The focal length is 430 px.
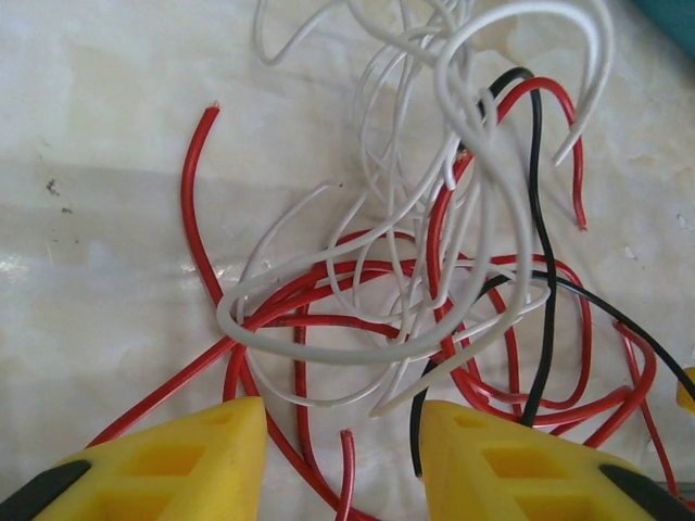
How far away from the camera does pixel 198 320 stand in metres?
0.114

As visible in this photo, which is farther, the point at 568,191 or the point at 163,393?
the point at 568,191

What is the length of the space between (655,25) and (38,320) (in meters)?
0.289

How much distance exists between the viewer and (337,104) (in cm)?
13.3

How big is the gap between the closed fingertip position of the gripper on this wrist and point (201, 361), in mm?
42

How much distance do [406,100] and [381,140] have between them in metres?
0.017

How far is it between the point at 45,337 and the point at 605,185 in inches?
8.70

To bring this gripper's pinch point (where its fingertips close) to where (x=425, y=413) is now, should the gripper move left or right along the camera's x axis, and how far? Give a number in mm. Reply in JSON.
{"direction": "right", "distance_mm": 17}

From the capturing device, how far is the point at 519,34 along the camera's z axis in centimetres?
17.0

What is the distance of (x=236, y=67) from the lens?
119 mm

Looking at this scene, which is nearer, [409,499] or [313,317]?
[313,317]

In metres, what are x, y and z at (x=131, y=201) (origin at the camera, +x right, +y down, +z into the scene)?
(-0.053, -0.016, 0.107)

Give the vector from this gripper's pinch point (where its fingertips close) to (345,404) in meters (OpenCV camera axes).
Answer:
(0.001, 0.010, 0.040)

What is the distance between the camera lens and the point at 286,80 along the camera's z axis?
126 millimetres

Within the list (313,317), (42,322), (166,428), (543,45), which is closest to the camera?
(166,428)

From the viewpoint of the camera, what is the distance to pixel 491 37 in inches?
6.43

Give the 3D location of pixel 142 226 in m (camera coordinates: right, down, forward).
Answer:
(-0.050, -0.010, 0.109)

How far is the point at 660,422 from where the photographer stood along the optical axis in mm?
214

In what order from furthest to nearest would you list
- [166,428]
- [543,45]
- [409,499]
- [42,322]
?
[543,45]
[409,499]
[42,322]
[166,428]

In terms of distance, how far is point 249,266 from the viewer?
0.121m

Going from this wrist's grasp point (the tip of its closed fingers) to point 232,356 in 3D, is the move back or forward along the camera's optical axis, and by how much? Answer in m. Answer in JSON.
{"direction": "forward", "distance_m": 0.022}

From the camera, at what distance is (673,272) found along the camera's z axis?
221 mm

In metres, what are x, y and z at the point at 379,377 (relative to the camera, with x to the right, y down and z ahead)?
(0.013, 0.037, 0.140)

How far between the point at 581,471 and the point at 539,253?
126 millimetres

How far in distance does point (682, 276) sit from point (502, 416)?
147mm

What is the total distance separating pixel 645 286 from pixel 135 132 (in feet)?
0.761

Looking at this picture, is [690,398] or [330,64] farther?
[690,398]
